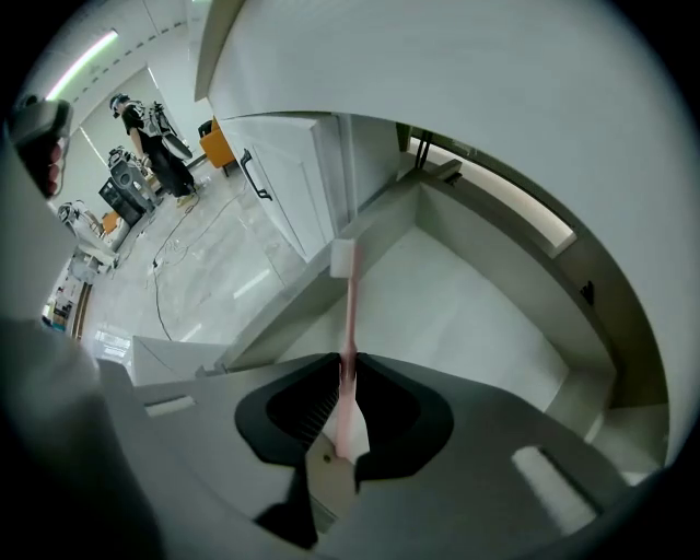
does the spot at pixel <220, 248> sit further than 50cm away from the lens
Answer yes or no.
Yes.
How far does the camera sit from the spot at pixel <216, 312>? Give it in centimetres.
I'd estimate 74.4cm.
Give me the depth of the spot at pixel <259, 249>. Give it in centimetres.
89.4cm or so.
